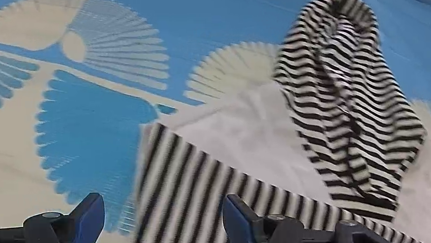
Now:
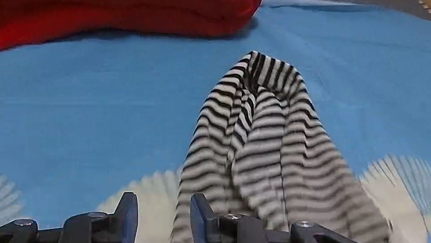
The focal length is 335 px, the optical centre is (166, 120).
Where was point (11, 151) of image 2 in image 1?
out of view
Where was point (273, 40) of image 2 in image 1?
out of view
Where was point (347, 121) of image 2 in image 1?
[401, 66]
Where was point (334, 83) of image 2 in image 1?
[395, 38]
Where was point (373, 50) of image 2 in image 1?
[430, 32]
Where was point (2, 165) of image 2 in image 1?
[135, 4]
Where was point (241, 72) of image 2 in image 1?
out of view
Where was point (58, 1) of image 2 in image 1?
out of view
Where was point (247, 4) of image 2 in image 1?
out of view
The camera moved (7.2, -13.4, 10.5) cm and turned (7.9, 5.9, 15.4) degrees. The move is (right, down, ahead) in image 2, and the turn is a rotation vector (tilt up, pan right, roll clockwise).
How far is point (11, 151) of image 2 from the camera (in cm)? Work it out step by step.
Match in image 1: out of view, so can't triangulate
Depth ≈ 38.8 cm
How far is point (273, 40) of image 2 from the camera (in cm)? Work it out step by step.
Match in image 1: out of view, so can't triangulate
Depth ≈ 59.4 cm
